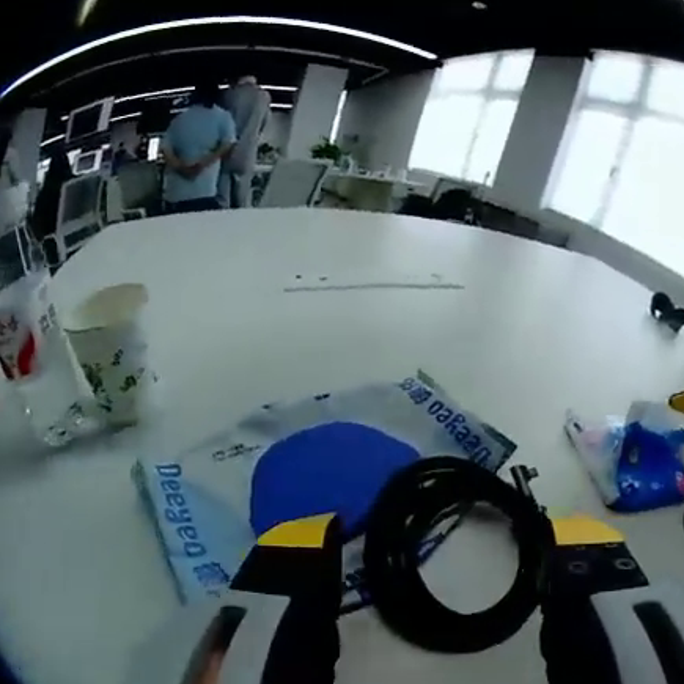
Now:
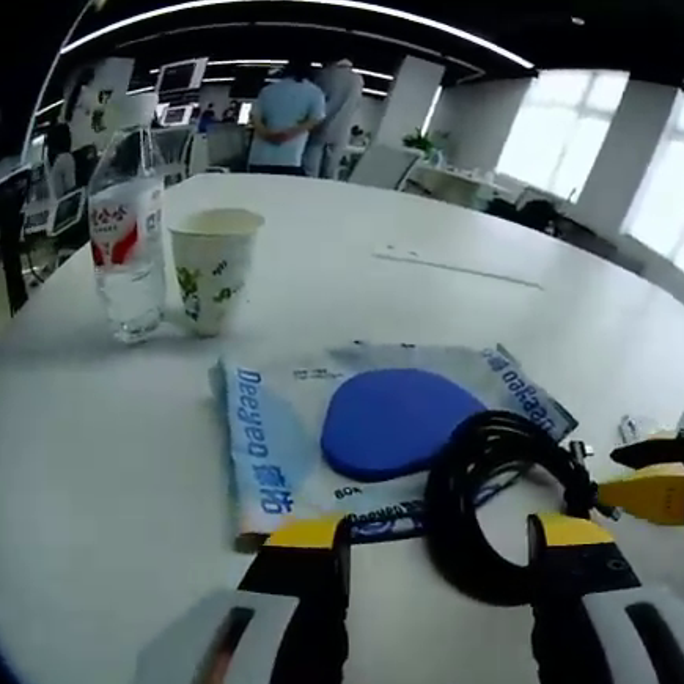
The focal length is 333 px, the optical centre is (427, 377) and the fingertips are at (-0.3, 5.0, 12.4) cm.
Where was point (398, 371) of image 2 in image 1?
[316, 429]
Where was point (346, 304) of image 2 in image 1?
[258, 357]
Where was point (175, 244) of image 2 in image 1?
[72, 340]
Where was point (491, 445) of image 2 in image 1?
[428, 491]
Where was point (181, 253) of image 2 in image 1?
[80, 349]
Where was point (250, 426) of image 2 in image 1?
[181, 526]
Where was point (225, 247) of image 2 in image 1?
[118, 334]
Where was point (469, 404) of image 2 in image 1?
[396, 450]
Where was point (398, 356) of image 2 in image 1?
[314, 411]
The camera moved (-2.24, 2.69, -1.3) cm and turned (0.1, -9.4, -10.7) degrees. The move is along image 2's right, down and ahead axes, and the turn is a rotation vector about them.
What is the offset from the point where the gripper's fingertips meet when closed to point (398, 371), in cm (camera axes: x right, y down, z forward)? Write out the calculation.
Same point in image 1: (316, 429)
Lens distortion: small
Corrected for the turn = (316, 429) rotated by (-0.1, 9.4, 10.7) degrees = (366, 412)
Parallax in y = 412 − 371 = 41 px
Pixels from centre = 412 − 377 = 35 px
Depth = (focal length × move down − pixels from centre × move ahead) ÷ parallax = (333 × 2.69 − 35 × (-1.3)) ÷ 41 = (895.77 − (-45.5)) ÷ 41 = 941.27 ÷ 41 = 23.0 cm
Right of the camera = (x − centre x) × depth ÷ focal length = (398 − 427) × 23.0 ÷ 333 = -2.0 cm
Down from the camera = (y − centre y) × depth ÷ focal length = (371 − 377) × 23.0 ÷ 333 = -0.4 cm
Offset = (right, down, depth) − fingertips = (-2.0, -0.4, 23.0) − (-0.3, 5.0, 12.4) = (-1.7, -5.4, 10.6) cm
Between the fingers? no
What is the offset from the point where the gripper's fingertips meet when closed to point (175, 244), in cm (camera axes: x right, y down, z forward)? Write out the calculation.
Same point in image 1: (72, 340)
Lens distortion: significant, but it mostly cancels in the depth
Corrected for the turn = (72, 340) rotated by (-0.1, 9.4, 10.7) degrees = (182, 294)
Parallax in y = 294 − 244 = 50 px
Pixels from centre = 294 − 377 = -83 px
Depth = (focal length × move down − pixels from centre × move ahead) ÷ parallax = (333 × 2.69 − (-83) × (-1.3)) ÷ 50 = (895.77 − 107.9) ÷ 50 = 787.87 ÷ 50 = 15.8 cm
Right of the camera ≈ -16.5 cm
Down from the camera ≈ -8.7 cm
Offset = (right, down, depth) − fingertips = (-16.5, -8.7, 15.8) − (-0.3, 5.0, 12.4) = (-16.2, -13.7, 3.4) cm
Between the fingers? no
